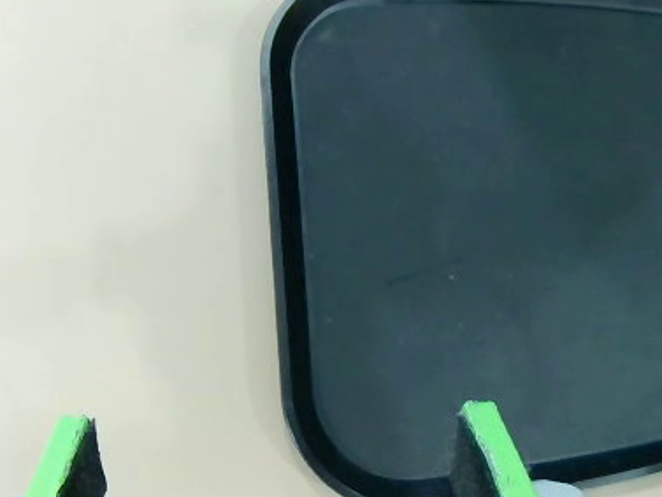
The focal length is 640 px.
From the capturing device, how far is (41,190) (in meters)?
0.292

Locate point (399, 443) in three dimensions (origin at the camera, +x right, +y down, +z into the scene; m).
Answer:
(0.032, 0.089, 0.282)

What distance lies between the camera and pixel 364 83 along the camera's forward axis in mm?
308

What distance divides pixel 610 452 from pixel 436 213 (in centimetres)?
14.9

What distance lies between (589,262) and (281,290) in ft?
0.505

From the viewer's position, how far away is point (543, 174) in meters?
0.308

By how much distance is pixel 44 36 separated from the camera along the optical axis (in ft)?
1.000

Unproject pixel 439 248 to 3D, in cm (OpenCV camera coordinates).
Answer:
(5.2, 0.0, 29.8)

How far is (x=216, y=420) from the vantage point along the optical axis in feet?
0.924

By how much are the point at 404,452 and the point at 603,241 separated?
0.473ft

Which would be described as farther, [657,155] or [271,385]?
[657,155]

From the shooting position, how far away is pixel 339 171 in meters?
0.300

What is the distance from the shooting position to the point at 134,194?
29.5cm

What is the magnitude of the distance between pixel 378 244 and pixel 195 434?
0.122 metres

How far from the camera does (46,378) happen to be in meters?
0.278

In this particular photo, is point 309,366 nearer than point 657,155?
Yes

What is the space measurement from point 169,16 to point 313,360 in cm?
19.1

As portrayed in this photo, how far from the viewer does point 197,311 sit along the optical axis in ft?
0.948

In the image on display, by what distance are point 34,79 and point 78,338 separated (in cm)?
13.8

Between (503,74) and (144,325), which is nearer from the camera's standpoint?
(144,325)

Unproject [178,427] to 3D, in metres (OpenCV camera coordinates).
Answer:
(-0.070, 0.083, 0.280)
